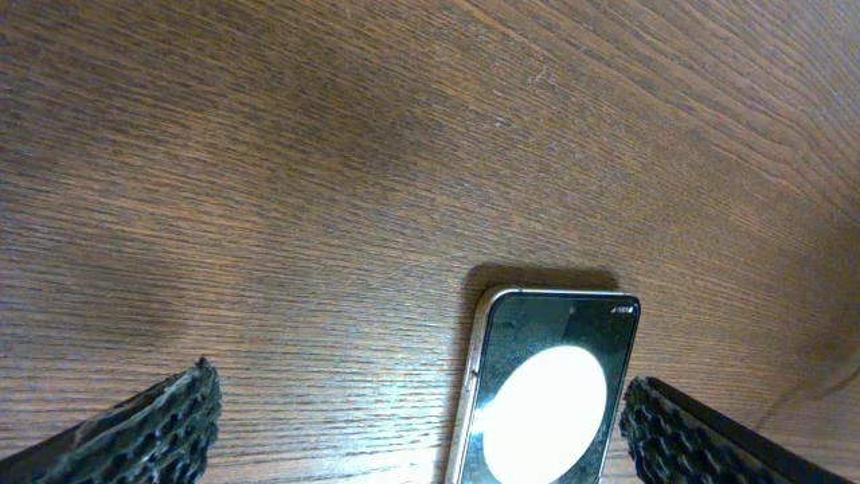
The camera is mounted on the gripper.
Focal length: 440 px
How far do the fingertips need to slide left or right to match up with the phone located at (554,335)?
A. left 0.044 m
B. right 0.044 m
B. right 0.044 m
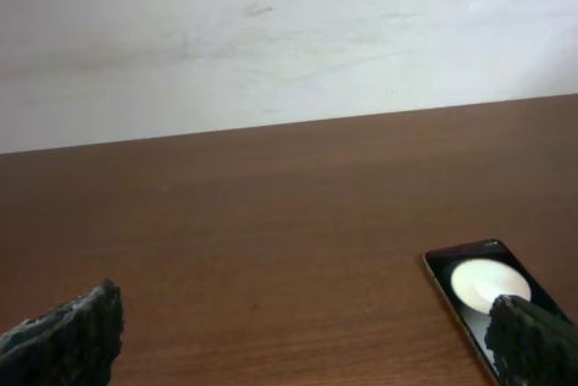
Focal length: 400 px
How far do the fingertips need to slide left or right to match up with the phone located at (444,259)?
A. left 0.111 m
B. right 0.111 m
B. right 0.111 m
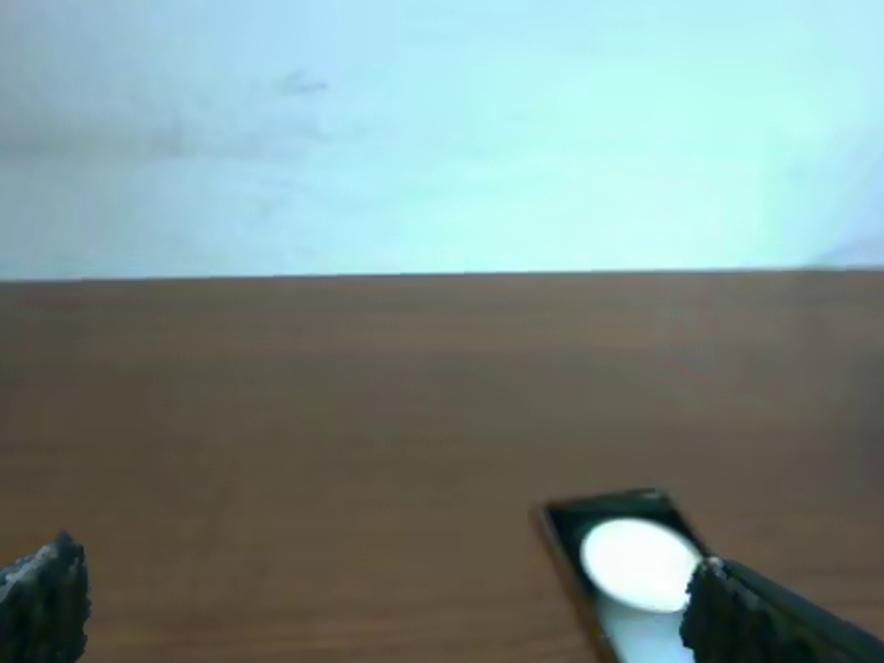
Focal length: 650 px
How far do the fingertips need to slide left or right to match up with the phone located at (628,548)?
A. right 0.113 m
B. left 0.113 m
A. right 0.113 m
